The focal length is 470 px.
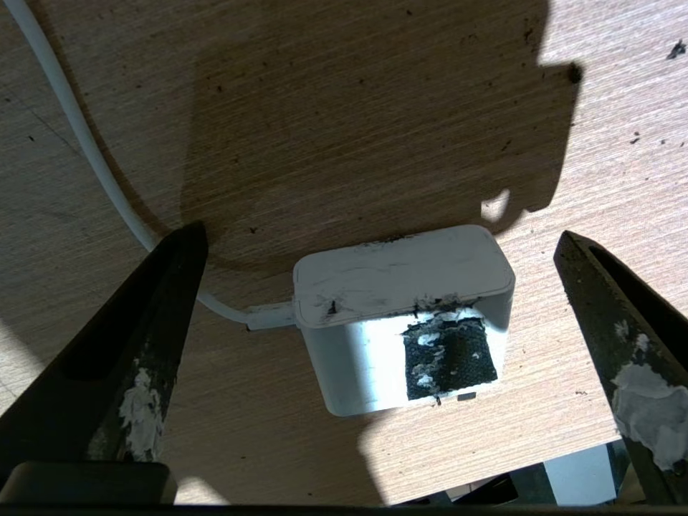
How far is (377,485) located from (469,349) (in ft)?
0.515

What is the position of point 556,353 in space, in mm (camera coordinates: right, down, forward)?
(89, 40, 193)

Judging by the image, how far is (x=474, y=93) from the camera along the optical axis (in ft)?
0.393

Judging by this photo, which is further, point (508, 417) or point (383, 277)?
point (508, 417)

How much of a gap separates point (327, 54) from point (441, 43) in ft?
0.090

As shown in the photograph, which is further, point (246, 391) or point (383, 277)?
point (246, 391)

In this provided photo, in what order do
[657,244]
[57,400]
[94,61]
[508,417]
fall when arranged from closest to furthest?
[57,400]
[94,61]
[657,244]
[508,417]

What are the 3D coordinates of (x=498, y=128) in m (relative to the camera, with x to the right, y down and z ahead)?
(0.042, -0.035, 0.127)

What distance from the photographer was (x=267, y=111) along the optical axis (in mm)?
115

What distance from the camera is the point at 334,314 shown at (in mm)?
115

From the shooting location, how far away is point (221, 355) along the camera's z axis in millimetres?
163

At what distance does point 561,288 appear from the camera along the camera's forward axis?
169mm

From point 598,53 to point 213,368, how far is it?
0.500 feet

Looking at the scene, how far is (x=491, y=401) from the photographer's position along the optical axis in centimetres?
20.7

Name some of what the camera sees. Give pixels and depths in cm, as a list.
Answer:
- adapter (404, 319): 11.3 cm

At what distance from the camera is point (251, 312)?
0.489 ft

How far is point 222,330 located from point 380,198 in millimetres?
69

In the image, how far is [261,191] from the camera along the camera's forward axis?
5.05 inches
